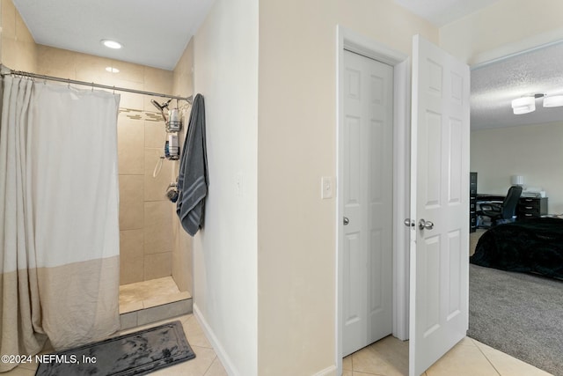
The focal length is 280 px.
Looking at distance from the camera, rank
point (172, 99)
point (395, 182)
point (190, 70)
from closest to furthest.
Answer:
point (395, 182) → point (190, 70) → point (172, 99)

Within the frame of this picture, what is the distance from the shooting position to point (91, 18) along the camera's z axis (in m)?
2.12

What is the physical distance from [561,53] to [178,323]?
14.4 ft

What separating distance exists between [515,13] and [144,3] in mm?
2452

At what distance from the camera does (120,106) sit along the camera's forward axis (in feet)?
9.53

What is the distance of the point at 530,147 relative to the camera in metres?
6.49

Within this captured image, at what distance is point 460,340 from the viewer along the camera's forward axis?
210cm

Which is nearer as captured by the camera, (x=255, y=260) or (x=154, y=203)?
(x=255, y=260)

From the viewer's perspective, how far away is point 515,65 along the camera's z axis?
318 cm

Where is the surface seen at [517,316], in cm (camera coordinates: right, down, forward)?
(208, 113, 251)

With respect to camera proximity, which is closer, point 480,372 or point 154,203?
point 480,372

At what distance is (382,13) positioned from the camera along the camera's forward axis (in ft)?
6.16

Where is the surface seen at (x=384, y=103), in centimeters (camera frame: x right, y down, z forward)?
(75, -61, 205)

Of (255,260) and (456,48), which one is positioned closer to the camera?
(255,260)

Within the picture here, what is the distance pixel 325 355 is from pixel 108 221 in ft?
5.88

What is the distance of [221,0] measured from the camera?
1.83m

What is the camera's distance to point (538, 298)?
2879 millimetres

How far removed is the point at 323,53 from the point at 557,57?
9.79 feet

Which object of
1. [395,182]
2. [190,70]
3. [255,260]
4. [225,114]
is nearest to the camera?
[255,260]

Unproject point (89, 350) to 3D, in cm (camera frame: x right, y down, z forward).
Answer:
(-135, 114, 200)

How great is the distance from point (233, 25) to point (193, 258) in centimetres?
184

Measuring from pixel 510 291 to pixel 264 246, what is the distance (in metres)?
3.13

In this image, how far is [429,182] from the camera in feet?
5.81
